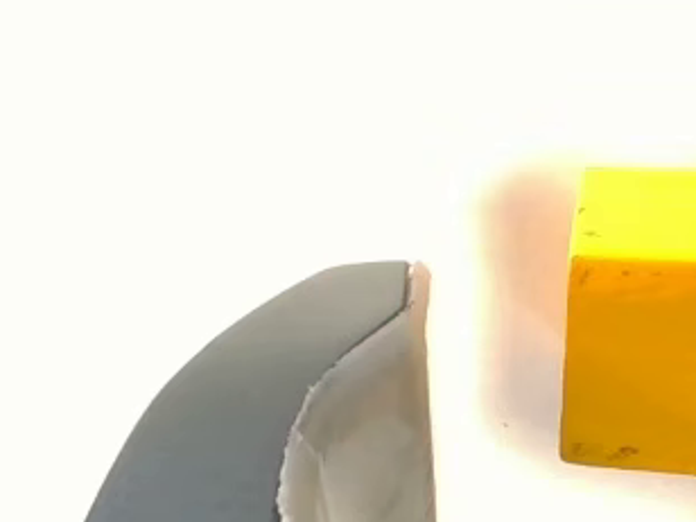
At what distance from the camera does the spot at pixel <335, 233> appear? Around 18 cm.
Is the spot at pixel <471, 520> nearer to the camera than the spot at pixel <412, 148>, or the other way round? The spot at pixel <412, 148> is closest.
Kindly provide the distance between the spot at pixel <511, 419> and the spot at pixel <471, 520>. Best guess: 3 cm.
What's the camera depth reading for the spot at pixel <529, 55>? The spot at pixel <529, 55> sits about 15 cm away.
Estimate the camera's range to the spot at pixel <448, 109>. 16 cm.
